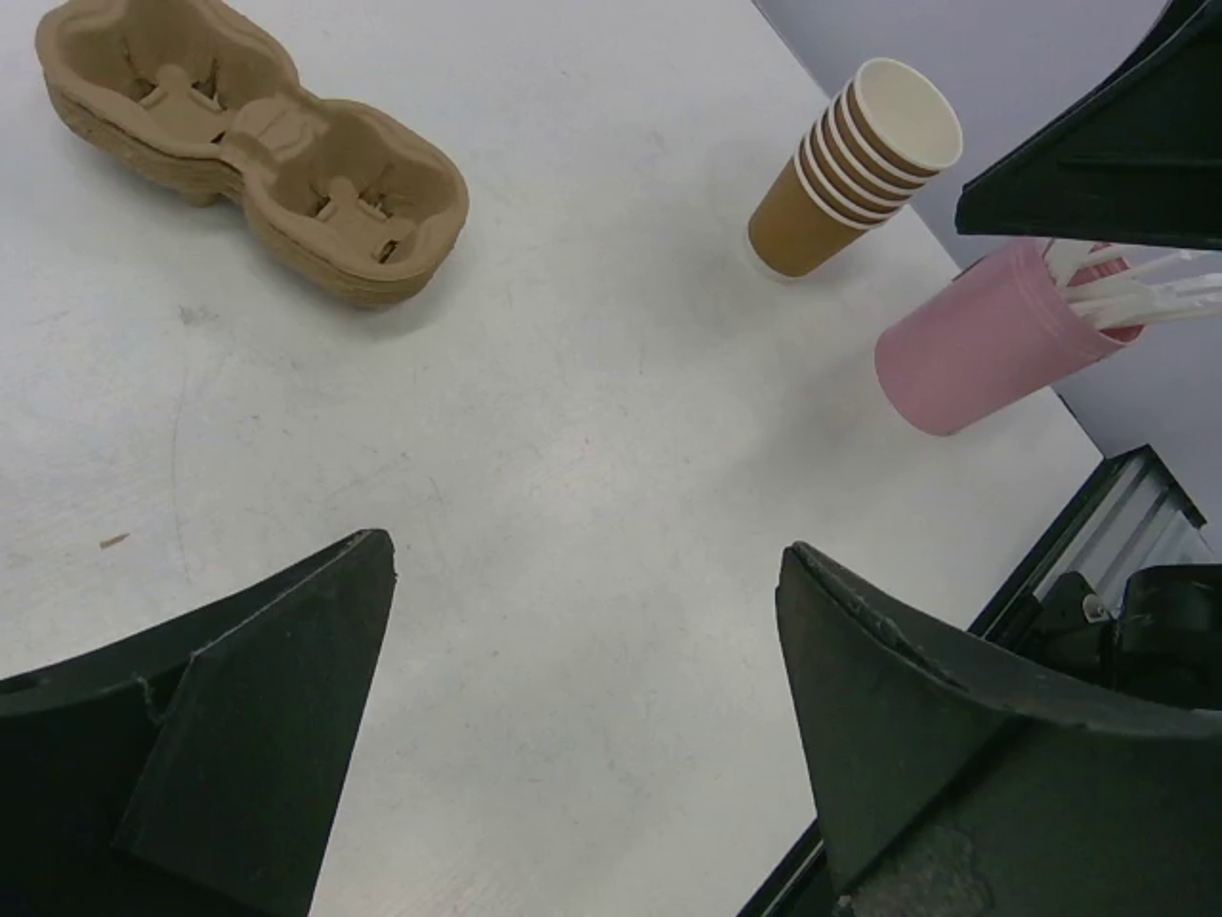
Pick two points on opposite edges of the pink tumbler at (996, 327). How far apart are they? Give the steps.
True span ≈ 9.9 cm
Edges: (968, 271), (1029, 392)
Apparent span = √((1029 − 968)² + (392 − 271)²) = 136 px
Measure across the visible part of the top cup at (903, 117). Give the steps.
True span ≈ 8.8 cm
Edges: (858, 72), (951, 165)
Apparent span = √((951 − 858)² + (165 − 72)²) = 132 px
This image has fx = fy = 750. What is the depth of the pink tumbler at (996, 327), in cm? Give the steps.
Distance from the camera = focal length × true span ÷ apparent span = 750 × 9.9 ÷ 136 = 54.6 cm
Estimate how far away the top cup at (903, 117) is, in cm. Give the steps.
Distance from the camera = focal length × true span ÷ apparent span = 750 × 8.8 ÷ 132 = 50.0 cm
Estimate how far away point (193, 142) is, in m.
0.400
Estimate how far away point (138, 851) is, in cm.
7.1
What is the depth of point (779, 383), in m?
0.564
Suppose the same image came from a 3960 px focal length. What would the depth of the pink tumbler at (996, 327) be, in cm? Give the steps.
Distance from the camera = focal length × true span ÷ apparent span = 3960 × 9.9 ÷ 136 = 288.3 cm
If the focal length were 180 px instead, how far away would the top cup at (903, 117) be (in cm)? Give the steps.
Distance from the camera = focal length × true span ÷ apparent span = 180 × 8.8 ÷ 132 = 12.0 cm
